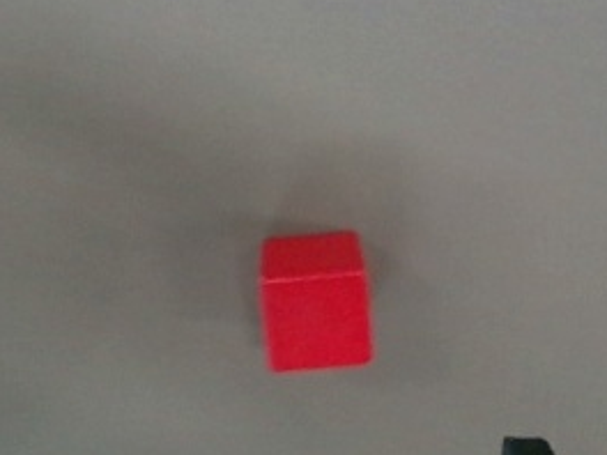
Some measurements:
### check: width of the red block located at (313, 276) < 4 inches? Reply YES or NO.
YES

